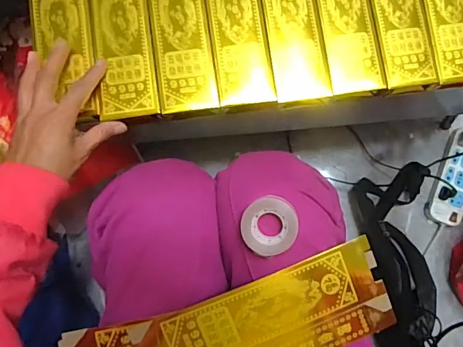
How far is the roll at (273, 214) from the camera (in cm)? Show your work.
Edges: (269, 195), (269, 258)
True size ≈ 6.0 cm
Apparent size = 258 − 195 = 63 px
Focal length ≈ 410 px
Depth = focal length × true size ÷ apparent size = 410 × 6.0 ÷ 63 = 39.0 cm
